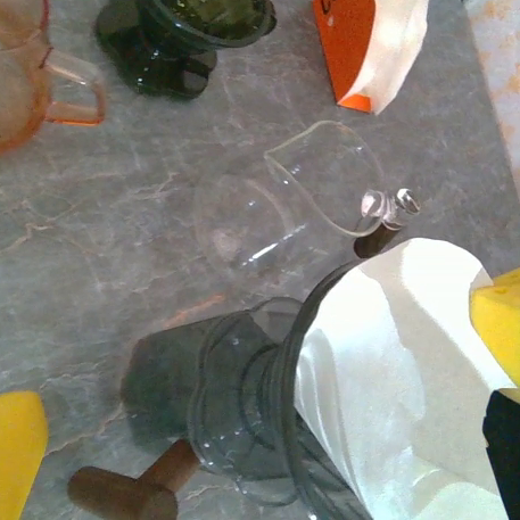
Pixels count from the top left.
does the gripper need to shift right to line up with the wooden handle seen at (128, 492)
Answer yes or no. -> No
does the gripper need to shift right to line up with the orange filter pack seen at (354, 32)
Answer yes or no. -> Yes
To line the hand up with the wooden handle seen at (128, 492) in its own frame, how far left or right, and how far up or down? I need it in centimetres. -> Aligning the claw with the wooden handle seen at (128, 492) in the gripper frame takes 5.7 cm to the left and 10.4 cm down.
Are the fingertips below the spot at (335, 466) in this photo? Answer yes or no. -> No.
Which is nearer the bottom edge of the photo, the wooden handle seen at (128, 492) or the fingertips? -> The wooden handle seen at (128, 492) is nearer the bottom of the photo than the fingertips.
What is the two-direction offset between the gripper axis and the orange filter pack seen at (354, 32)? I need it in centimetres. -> You'd move 8.7 cm to the right and 7.2 cm up.
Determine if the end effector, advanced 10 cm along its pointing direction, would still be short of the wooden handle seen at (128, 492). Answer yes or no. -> No
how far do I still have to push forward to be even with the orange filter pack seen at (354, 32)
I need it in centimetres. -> Close to 41.0 cm.
